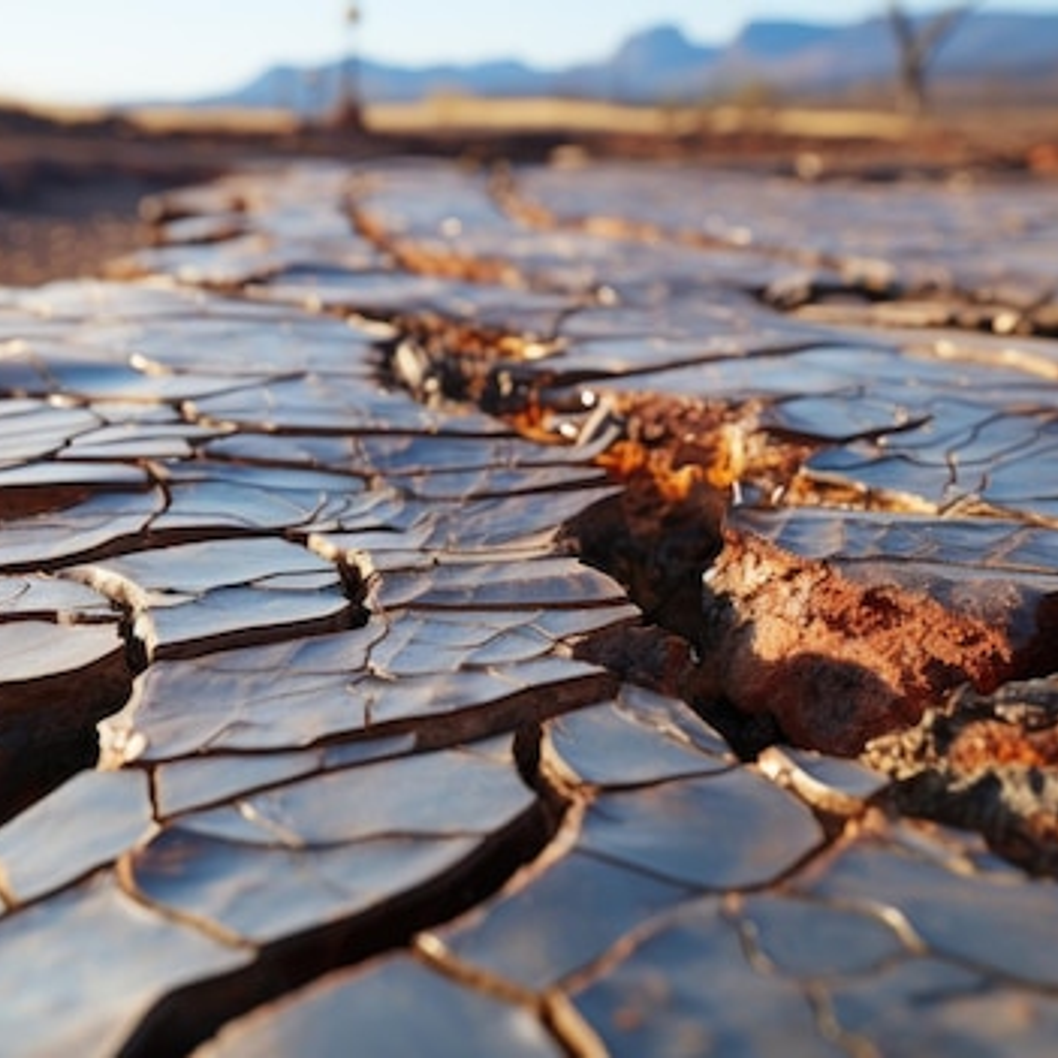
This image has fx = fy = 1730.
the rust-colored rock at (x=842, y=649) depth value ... 770 millimeters
